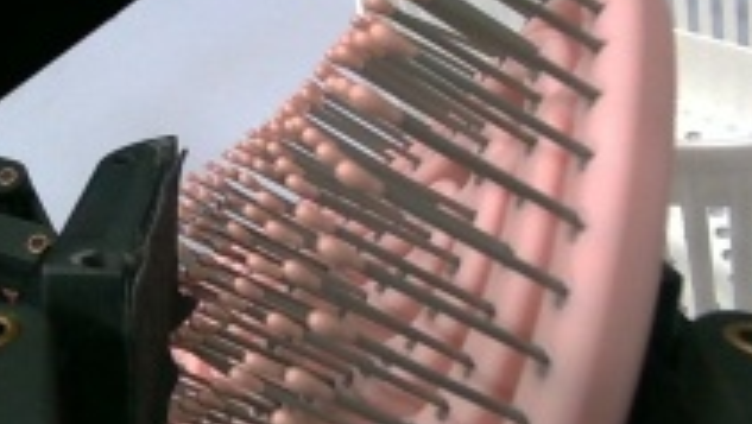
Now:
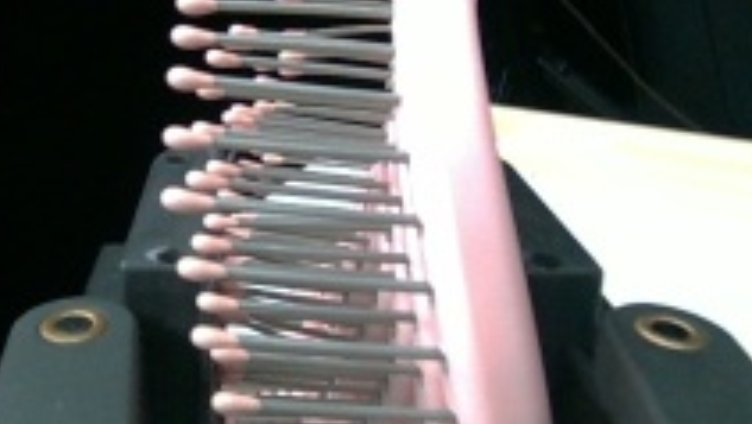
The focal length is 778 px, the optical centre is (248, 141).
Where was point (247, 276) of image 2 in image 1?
moved
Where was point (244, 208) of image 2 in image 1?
moved
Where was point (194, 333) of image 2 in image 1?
moved
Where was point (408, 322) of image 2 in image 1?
moved
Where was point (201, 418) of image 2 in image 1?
on the gripper
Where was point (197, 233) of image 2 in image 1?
moved
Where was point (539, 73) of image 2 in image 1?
out of view
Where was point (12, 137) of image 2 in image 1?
out of view
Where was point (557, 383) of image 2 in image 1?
on the gripper
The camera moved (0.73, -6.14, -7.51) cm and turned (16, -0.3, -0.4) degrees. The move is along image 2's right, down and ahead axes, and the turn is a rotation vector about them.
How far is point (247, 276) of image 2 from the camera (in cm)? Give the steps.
In image 1: it moved, so can't triangulate
Estimated depth ~ 7.6 cm
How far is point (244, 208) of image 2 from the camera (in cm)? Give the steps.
In image 1: it moved, so can't triangulate
Estimated depth ~ 8.1 cm
